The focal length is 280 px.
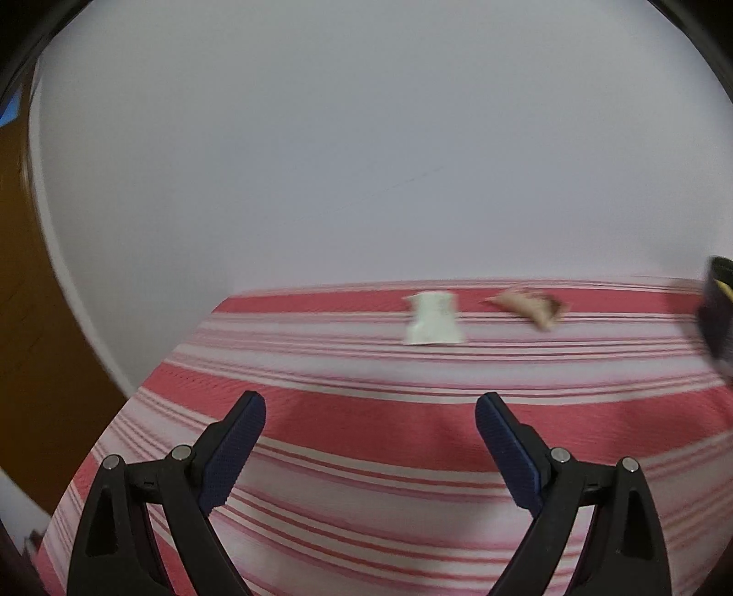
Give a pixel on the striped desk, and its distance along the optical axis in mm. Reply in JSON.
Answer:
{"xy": [366, 427], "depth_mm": 183}

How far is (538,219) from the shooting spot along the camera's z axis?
26.9 centimetres

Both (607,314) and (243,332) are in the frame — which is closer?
(607,314)

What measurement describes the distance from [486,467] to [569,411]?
74 mm

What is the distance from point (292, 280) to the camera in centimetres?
41.8

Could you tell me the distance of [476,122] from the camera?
0.232 m

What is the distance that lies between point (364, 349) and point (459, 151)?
0.232 m

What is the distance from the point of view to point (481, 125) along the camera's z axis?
0.232 m

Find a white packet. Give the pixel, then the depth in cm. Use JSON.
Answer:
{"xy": [432, 320], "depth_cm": 25.5}

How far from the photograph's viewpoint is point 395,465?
153 mm

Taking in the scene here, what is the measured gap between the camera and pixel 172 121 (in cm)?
30.6

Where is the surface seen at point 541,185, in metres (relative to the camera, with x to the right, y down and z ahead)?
(0.195, -0.144, 0.246)

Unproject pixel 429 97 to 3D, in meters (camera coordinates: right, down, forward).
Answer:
(0.067, -0.232, 0.229)

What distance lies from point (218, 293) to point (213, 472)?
1.610 ft

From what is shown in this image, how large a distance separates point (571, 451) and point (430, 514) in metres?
0.094

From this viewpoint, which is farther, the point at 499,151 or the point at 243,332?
the point at 243,332

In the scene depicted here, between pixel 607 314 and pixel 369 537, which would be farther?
pixel 607 314

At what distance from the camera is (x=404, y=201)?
1.012 ft

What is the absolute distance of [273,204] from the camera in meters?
0.355
